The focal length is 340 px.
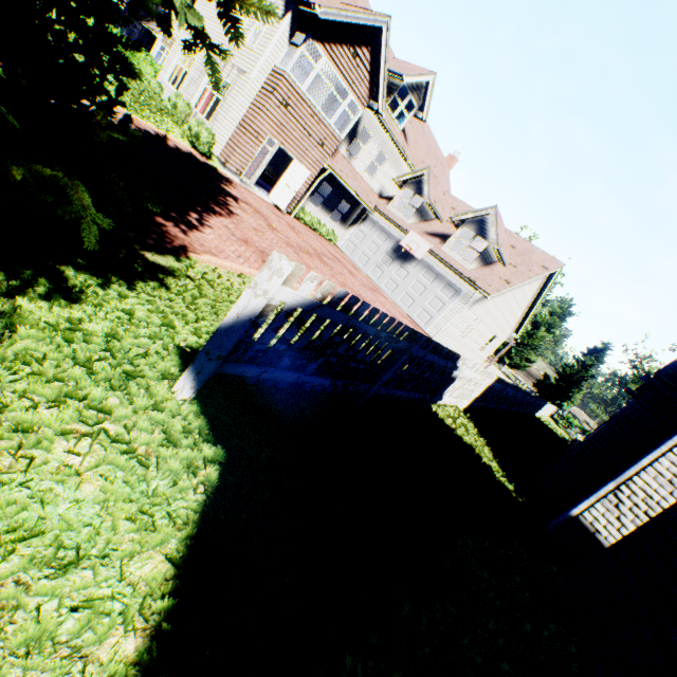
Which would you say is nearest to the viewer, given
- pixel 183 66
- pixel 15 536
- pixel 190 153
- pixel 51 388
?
pixel 15 536

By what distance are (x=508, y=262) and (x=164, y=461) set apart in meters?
20.4

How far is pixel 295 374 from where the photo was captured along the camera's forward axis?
136 inches

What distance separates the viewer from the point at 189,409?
2562mm

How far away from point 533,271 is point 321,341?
755 inches

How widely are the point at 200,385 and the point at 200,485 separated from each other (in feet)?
2.47

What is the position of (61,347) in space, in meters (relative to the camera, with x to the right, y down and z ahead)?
(-2.06, 0.07, 2.52)

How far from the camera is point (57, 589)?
1436mm

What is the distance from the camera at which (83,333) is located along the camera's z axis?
2.72 meters

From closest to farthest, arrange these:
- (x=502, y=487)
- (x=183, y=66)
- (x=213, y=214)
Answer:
(x=502, y=487), (x=213, y=214), (x=183, y=66)

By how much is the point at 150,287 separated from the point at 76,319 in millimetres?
2214

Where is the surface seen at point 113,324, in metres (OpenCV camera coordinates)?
(-2.13, -0.14, 3.21)

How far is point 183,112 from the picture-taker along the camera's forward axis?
16266mm

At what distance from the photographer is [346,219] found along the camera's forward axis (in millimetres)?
22328

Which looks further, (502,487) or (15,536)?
(502,487)

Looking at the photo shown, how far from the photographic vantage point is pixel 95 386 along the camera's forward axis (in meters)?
2.45

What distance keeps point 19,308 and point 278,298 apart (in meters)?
2.23

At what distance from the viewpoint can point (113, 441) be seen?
216cm

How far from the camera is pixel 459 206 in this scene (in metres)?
23.3

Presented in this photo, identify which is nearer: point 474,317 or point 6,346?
point 6,346

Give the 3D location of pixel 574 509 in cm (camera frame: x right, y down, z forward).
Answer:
(396, 286, 568)

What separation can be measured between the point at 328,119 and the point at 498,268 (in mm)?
11605

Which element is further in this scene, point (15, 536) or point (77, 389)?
point (77, 389)
